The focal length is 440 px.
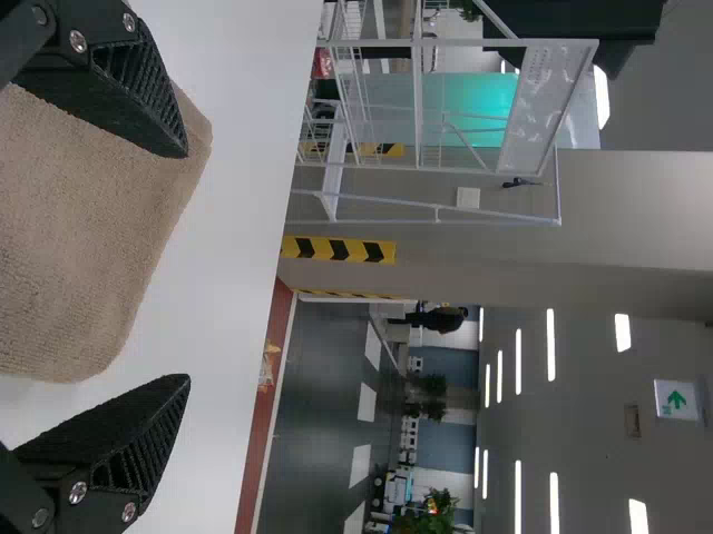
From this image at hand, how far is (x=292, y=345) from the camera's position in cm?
345.1

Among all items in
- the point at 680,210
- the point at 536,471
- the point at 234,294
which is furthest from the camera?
the point at 536,471

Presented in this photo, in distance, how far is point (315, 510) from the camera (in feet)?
14.34

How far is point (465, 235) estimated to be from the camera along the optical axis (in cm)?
227.1

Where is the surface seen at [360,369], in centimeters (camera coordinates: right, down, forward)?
(-1.8, 155.9, 646.6)

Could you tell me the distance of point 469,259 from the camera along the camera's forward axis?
224.2cm

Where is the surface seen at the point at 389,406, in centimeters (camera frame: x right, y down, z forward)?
(63.0, 324.1, 995.4)

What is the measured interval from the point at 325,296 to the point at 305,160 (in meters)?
1.44

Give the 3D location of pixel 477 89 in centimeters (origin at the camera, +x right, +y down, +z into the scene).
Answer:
(70.2, -106.6, 265.2)

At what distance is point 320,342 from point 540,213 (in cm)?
261.8

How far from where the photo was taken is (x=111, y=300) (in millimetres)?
256

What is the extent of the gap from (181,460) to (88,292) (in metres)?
0.25

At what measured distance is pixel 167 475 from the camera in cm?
39.8

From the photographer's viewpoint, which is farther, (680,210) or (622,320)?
(622,320)

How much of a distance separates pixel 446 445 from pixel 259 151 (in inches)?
507.81

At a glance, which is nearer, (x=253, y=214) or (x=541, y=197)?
(x=253, y=214)

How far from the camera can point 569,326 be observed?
5495 millimetres

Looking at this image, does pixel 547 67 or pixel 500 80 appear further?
pixel 500 80

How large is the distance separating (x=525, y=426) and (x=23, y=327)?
8.16 metres

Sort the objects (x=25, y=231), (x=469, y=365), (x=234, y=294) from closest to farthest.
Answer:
(x=25, y=231) → (x=234, y=294) → (x=469, y=365)

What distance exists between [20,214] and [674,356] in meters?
3.77

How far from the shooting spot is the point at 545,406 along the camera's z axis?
6.35 meters

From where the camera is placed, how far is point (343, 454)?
5596 millimetres
